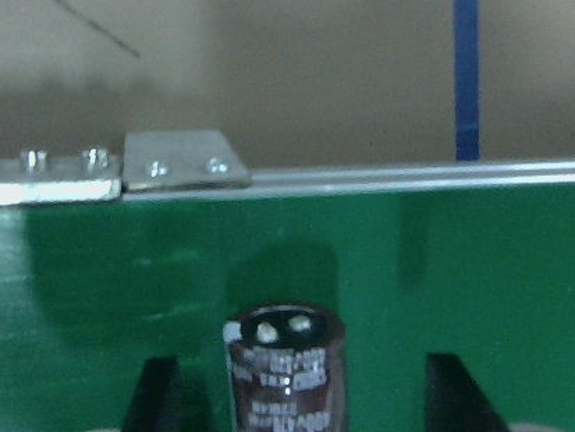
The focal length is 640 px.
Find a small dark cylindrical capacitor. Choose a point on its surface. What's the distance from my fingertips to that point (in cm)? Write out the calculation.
Where the fingertips would meet: pixel (298, 387), depth ≈ 16.0 cm
Small dark cylindrical capacitor: pixel (287, 347), depth ≈ 15.8 cm
Forward = object depth − fingertip depth = 15.8 − 16.0 = -0.2 cm
Right of the fingertips ≈ -0.3 cm
Down from the fingertips ≈ -1.1 cm
Total distance = √(forward² + right² + down²) = √((-0.2)² + (-0.3)² + (-1.1)²) = 1.2 cm
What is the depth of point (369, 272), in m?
0.18
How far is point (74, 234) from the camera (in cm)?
16.1
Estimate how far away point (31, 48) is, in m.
0.22
